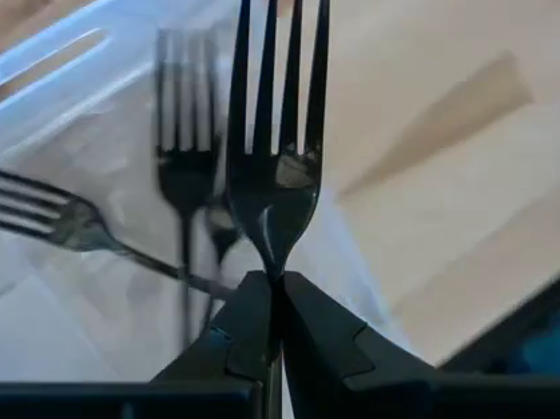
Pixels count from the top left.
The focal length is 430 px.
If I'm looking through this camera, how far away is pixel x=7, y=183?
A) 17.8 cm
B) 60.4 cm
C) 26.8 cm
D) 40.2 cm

A

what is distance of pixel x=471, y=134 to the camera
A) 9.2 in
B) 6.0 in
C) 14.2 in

A

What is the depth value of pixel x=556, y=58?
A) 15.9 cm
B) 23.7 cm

B

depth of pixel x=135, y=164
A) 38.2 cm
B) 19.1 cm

B

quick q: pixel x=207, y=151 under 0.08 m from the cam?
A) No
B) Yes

A

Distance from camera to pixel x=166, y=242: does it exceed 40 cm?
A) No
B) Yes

A

